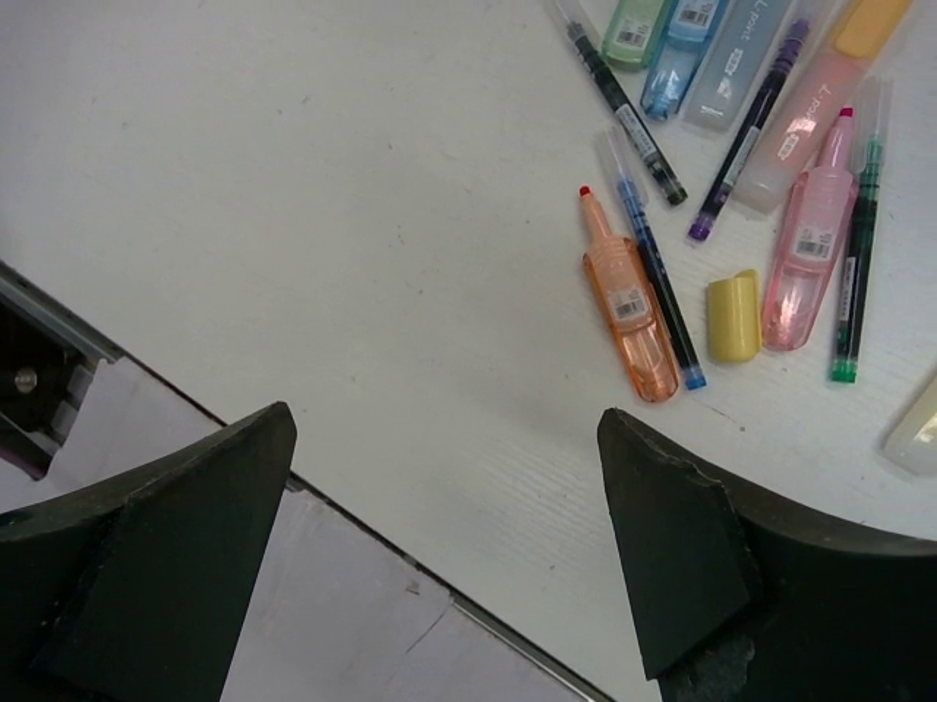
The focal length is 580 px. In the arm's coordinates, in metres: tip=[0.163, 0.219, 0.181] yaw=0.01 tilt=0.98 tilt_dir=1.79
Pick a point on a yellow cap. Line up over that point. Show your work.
Yellow cap: at (734, 306)
Going straight down, the gripper lands at: (548, 410)
Error right in the image ≈ 0.091 m
Error up in the image ≈ 0.050 m
Image right, in the arm's axes = (cos(yaw), sin(yaw)) = (cos(0.01), sin(0.01)) = (1.000, 0.010)
Image up, in the arm's axes = (-sin(yaw), cos(yaw)) = (-0.010, 1.000)
Move = error right × image right + error up × image up = 0.091 × (1.000, 0.010) + 0.050 × (-0.010, 1.000) = (0.090, 0.051) m
Target = tip + move = (0.163, 0.219) + (0.090, 0.051) = (0.253, 0.270) m
Distance to move = √(0.090² + 0.051²) = 0.103 m
Lined up already (within 0.02 m)? 0.103 ≥ 0.02, so no
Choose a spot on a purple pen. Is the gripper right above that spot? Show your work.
Purple pen: at (795, 40)
Going straight down, the gripper lands at: (548, 410)
Error right in the image ≈ 0.123 m
Error up in the image ≈ 0.181 m
Image right, in the arm's axes = (cos(yaw), sin(yaw)) = (cos(0.01), sin(0.01)) = (1.000, 0.010)
Image up, in the arm's axes = (-sin(yaw), cos(yaw)) = (-0.010, 1.000)
Move = error right × image right + error up × image up = 0.123 × (1.000, 0.010) + 0.181 × (-0.010, 1.000) = (0.121, 0.182) m
Target = tip + move = (0.163, 0.219) + (0.121, 0.182) = (0.284, 0.401) m
Distance to move = √(0.121² + 0.182²) = 0.219 m
Lined up (within 0.02 m)? 0.219 ≥ 0.02, so no
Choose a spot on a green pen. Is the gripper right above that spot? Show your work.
Green pen: at (873, 103)
Going straight down, the gripper lands at: (548, 410)
Error right in the image ≈ 0.154 m
Error up in the image ≈ 0.145 m
Image right, in the arm's axes = (cos(yaw), sin(yaw)) = (cos(0.01), sin(0.01)) = (1.000, 0.010)
Image up, in the arm's axes = (-sin(yaw), cos(yaw)) = (-0.010, 1.000)
Move = error right × image right + error up × image up = 0.154 × (1.000, 0.010) + 0.145 × (-0.010, 1.000) = (0.153, 0.147) m
Target = tip + move = (0.163, 0.219) + (0.153, 0.147) = (0.316, 0.366) m
Distance to move = √(0.153² + 0.147²) = 0.212 m
Lined up (within 0.02 m)? 0.212 ≥ 0.02, so no
